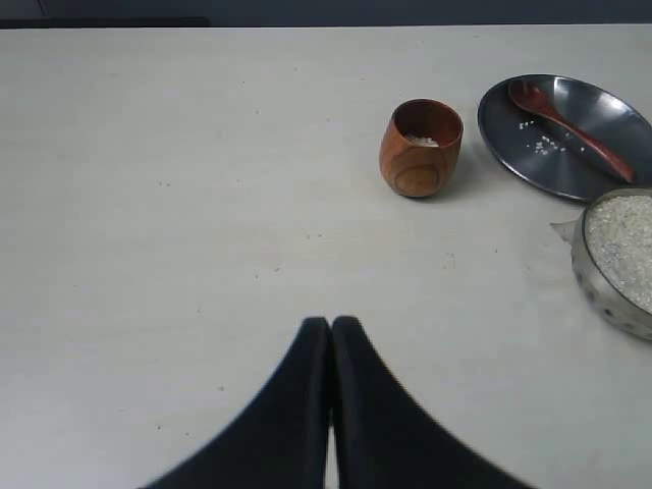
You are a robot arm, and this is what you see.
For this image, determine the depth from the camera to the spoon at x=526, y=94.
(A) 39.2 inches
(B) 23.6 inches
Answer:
B
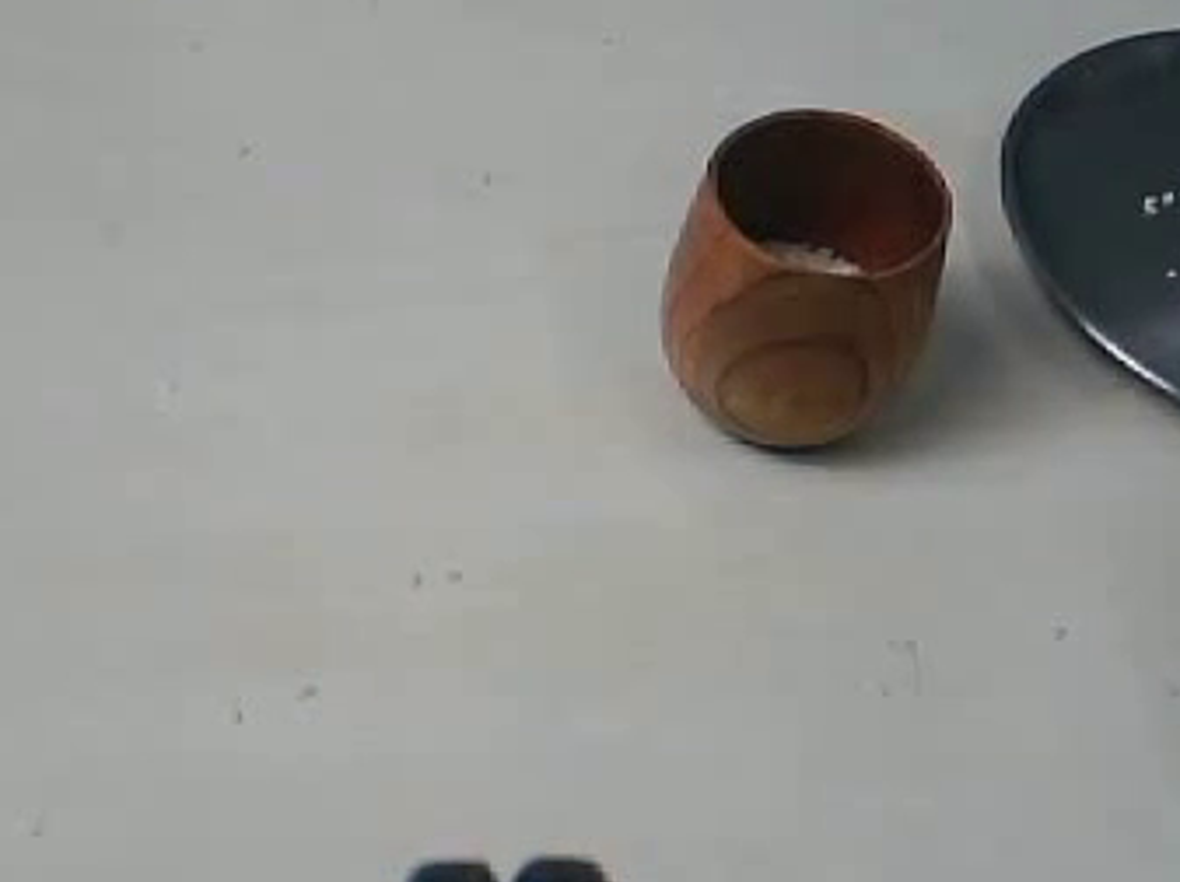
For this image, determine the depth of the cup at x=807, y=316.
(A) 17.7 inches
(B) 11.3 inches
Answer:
A
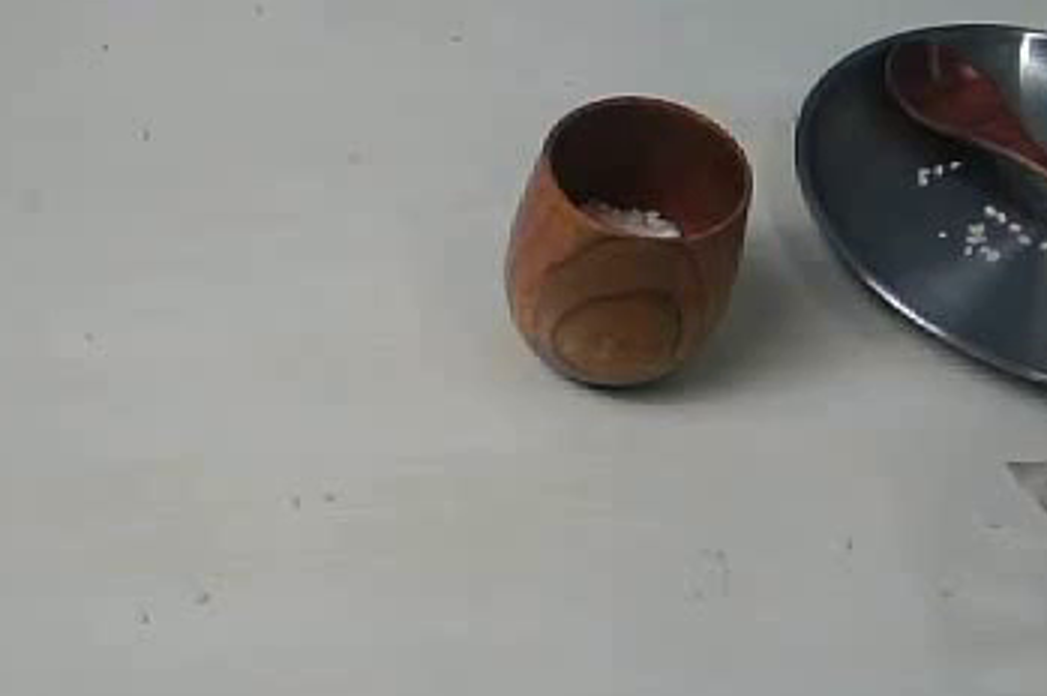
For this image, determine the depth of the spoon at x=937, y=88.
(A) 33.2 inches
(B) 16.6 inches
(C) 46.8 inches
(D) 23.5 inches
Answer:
D
